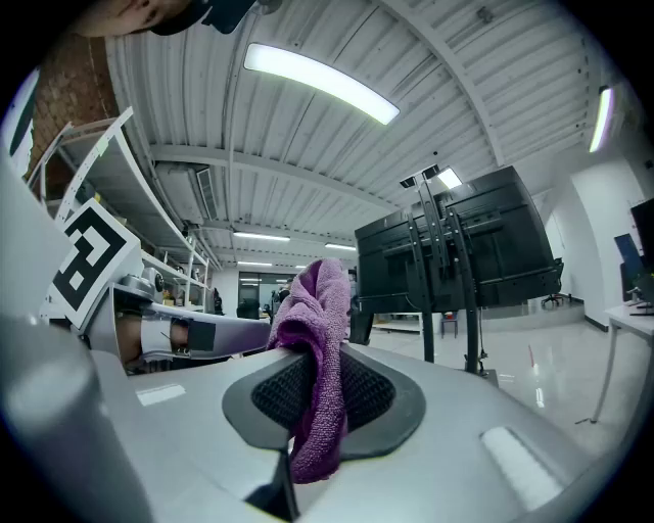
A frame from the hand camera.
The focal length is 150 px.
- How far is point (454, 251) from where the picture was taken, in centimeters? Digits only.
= 65.7
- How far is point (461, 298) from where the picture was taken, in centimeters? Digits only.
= 60.3
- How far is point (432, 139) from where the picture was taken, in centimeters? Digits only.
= 139.5
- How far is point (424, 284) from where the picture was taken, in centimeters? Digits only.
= 69.3
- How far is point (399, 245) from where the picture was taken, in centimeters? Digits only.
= 85.8
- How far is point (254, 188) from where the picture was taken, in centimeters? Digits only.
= 217.6
